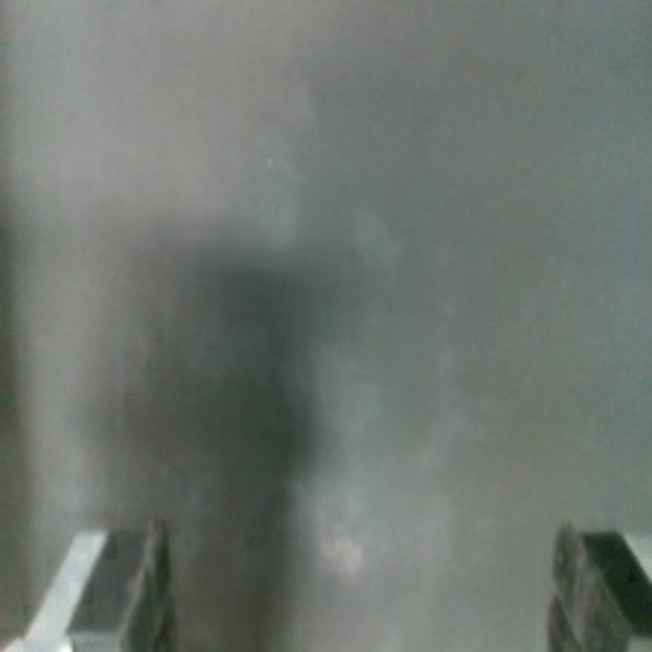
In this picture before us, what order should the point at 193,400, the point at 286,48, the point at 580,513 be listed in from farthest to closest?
the point at 580,513 → the point at 193,400 → the point at 286,48

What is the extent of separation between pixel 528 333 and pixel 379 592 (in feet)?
0.247

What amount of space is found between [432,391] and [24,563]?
0.139 meters

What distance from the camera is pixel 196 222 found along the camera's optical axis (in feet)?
0.438

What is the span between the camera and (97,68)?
122 millimetres

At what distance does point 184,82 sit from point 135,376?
0.174ft

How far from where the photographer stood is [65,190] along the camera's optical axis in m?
0.127

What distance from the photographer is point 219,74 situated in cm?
12.5

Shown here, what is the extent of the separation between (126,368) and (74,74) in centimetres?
4.9

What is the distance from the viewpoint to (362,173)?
0.446 feet

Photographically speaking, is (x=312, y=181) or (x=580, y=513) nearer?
(x=312, y=181)

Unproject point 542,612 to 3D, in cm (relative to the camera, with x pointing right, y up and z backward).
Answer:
(8.5, -6.6, -18.6)

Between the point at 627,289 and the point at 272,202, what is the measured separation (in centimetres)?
12.0

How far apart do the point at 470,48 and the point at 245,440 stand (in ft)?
0.317

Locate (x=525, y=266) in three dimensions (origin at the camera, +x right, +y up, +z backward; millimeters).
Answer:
(63, 10, -149)

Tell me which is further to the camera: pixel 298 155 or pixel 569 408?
pixel 569 408

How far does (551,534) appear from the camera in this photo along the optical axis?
0.177 m

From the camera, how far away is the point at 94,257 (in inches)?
5.21

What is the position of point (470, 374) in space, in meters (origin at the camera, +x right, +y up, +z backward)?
(0.047, -0.010, -0.156)

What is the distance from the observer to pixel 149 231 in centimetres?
13.3

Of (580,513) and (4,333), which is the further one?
(580,513)

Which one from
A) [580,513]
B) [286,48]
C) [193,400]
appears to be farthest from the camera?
[580,513]

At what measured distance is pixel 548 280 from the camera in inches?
5.97
